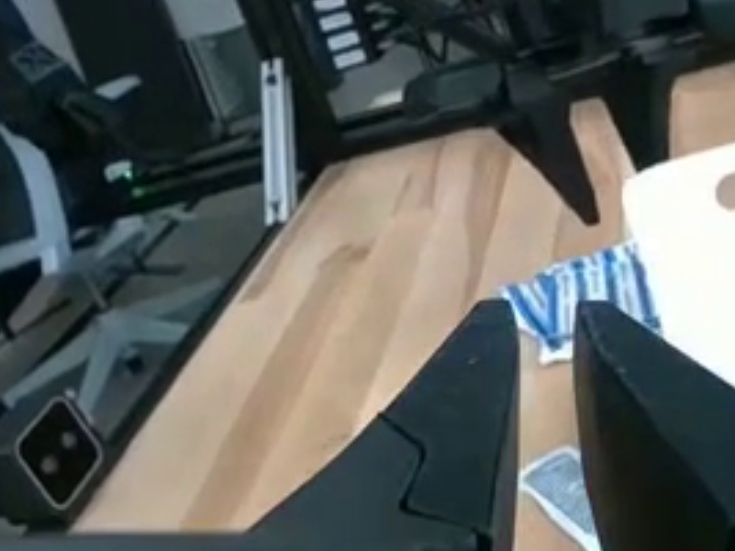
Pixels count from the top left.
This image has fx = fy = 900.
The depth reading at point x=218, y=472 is 46.0 cm.
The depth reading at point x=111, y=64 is 380.3 cm.
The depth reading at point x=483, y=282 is 52.7 cm.
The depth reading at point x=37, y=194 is 213.3 cm.
